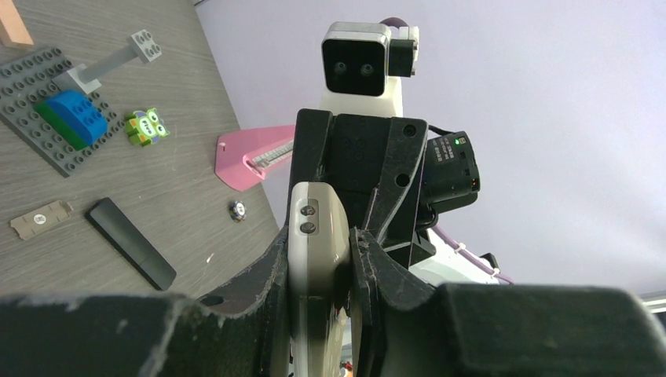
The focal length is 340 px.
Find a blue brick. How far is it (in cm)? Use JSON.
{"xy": [70, 105], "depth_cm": 39.1}
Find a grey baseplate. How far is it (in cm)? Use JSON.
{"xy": [28, 86], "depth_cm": 39.1}
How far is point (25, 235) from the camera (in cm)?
35.2
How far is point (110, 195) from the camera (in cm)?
45.7
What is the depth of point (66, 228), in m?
0.391
